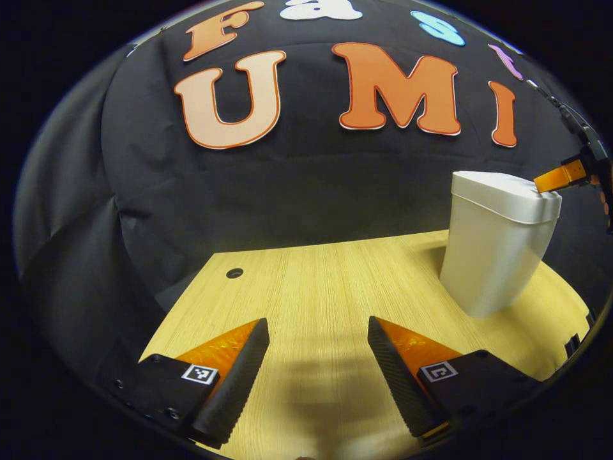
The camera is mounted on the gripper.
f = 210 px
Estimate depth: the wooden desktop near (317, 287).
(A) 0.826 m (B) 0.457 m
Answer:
B
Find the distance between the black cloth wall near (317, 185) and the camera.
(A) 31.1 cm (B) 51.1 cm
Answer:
B
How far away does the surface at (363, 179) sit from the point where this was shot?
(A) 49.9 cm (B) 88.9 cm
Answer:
A
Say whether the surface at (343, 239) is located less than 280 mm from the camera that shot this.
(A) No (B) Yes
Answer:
A
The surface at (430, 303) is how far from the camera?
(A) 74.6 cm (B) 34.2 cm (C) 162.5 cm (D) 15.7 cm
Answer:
B
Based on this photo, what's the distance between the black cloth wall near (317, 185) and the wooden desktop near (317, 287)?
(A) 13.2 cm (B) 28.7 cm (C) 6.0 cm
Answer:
B
